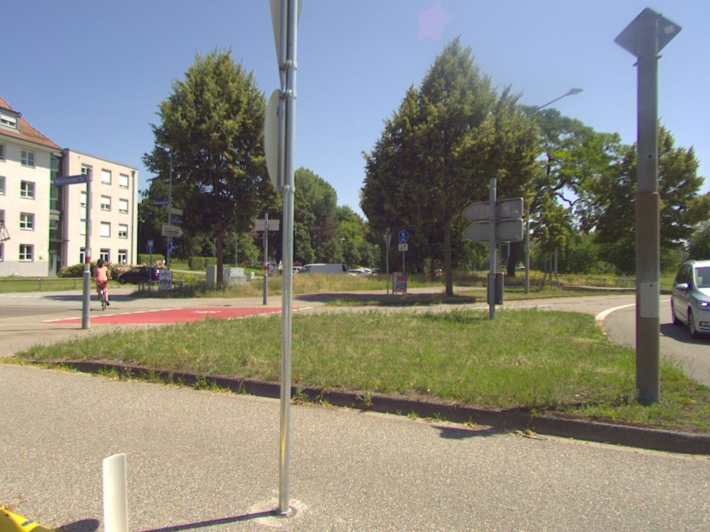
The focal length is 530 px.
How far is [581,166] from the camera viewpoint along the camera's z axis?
1877 inches

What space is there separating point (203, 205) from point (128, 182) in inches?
1424

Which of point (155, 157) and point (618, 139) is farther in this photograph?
point (618, 139)

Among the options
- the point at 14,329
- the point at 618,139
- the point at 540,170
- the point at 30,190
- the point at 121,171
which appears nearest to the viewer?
the point at 14,329

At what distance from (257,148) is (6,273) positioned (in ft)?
98.5

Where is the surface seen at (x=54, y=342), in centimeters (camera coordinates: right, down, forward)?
(-568, 141, 947)

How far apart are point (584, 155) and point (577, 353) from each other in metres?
35.8

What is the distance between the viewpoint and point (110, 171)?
53.6 metres

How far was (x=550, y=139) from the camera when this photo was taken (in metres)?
40.6

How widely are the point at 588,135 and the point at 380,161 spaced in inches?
902

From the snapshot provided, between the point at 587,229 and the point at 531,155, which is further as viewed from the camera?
the point at 587,229

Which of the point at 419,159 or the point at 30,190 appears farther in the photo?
the point at 30,190

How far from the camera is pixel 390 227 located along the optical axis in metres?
26.8

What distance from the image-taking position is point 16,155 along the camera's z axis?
41983 mm

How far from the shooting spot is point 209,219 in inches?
1038

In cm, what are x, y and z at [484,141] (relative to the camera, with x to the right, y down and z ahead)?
(524, -498, 2223)

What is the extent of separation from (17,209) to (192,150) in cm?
2881

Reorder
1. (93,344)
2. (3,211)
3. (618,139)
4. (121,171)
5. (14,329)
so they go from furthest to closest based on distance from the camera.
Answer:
(121,171) → (3,211) → (618,139) → (14,329) → (93,344)

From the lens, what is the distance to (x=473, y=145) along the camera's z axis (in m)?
22.3

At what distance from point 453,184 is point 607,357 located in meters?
16.6

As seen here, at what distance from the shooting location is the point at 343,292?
29.8 m

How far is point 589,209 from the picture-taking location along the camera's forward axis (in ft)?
148

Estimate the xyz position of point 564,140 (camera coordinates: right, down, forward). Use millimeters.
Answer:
(17882, -10571, 47411)
